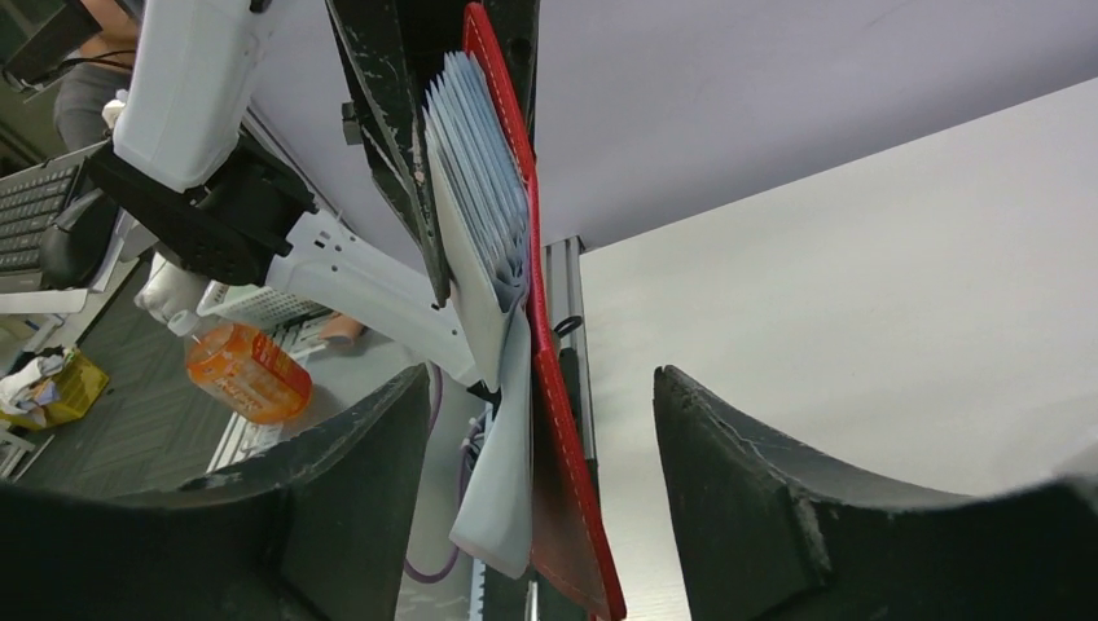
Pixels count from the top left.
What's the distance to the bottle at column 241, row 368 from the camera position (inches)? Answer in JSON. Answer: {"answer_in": 28.2}
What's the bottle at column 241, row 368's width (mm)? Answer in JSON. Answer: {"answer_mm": 105}
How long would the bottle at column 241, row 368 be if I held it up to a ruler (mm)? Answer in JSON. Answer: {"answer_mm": 205}
